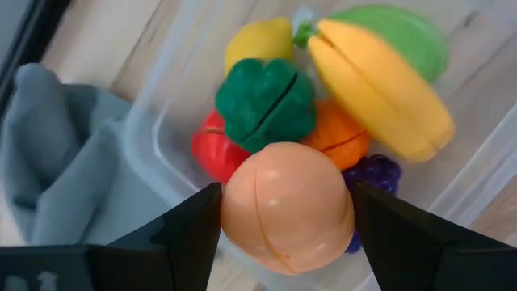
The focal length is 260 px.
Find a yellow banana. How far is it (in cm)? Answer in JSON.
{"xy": [380, 88], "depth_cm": 10.6}
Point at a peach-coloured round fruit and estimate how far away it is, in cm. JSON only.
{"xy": [287, 208], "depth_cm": 8.8}
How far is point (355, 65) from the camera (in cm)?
10.6
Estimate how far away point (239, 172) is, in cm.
9.8
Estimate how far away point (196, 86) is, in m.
0.216
